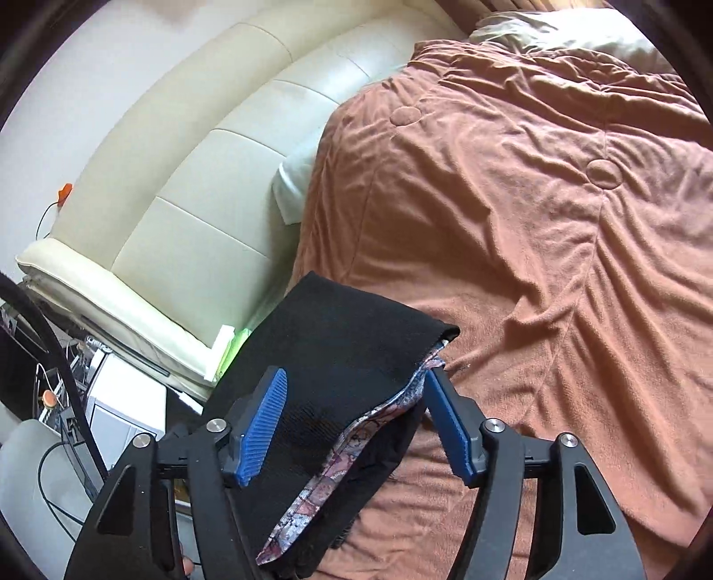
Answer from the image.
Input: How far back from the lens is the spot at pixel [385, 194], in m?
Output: The camera is separated from the spot at pixel [385, 194] by 0.296 m.
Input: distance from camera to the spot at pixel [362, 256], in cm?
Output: Along the camera's viewing axis, the spot at pixel [362, 256] is 30.4 cm out.
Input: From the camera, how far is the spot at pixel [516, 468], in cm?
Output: From where the picture was taken, the spot at pixel [516, 468] is about 5.1 cm away.
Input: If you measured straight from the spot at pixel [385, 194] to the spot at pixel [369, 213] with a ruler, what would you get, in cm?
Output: The distance separating the spot at pixel [385, 194] and the spot at pixel [369, 213] is roughly 2.9 cm.
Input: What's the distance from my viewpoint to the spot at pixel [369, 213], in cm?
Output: The camera is separated from the spot at pixel [369, 213] by 30.1 cm.
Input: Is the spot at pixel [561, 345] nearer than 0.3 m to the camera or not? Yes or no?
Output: Yes.
